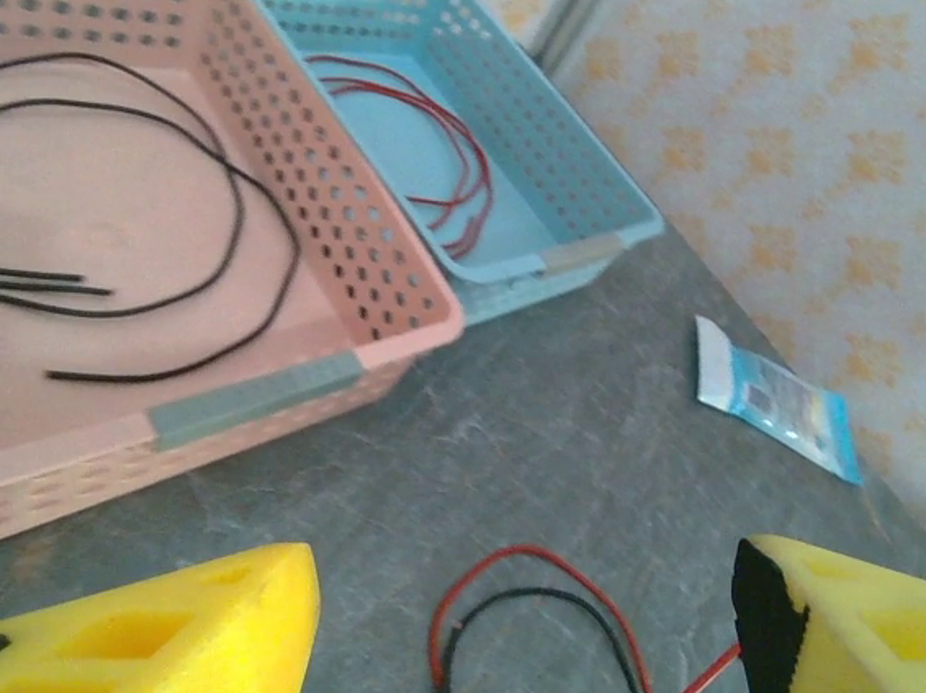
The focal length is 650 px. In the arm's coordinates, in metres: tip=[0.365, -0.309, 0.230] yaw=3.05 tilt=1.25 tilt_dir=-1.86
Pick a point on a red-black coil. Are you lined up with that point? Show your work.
Red-black coil: pixel (507, 558)
Where the gripper would land if lowered straight down: below the picture
Gap right in the picture ≈ 0.112 m
Gap up in the picture ≈ 0.104 m
Picture right, in the arm's axes = (cos(yaw), sin(yaw)) = (cos(3.05), sin(3.05)) = (-0.996, 0.091)
Picture up, in the arm's axes = (-sin(yaw), cos(yaw)) = (-0.091, -0.996)
Move = gap right · picture right + gap up · picture up = 0.112 · (-0.996, 0.091) + 0.104 · (-0.091, -0.996) = (-0.121, -0.093) m
New position = tip + move = (0.365, -0.309) + (-0.121, -0.093) = (0.244, -0.402) m
Distance to move = √((-0.121)² + (-0.093)²) = 0.153 m
Lined up (within 0.02 m)? 0.153 ≥ 0.02, so no
